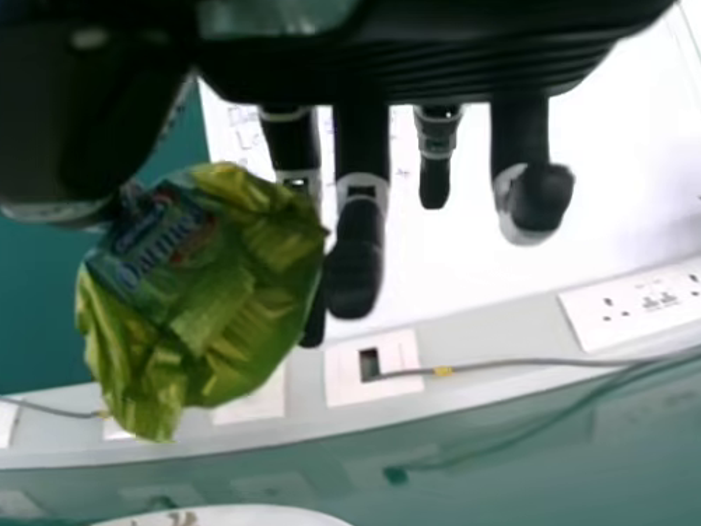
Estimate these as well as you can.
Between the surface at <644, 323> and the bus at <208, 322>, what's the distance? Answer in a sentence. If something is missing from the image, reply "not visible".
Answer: not visible
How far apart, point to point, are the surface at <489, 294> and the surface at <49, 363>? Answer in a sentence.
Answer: Going straight from the surface at <489, 294> to the surface at <49, 363> covers 23.9 inches.
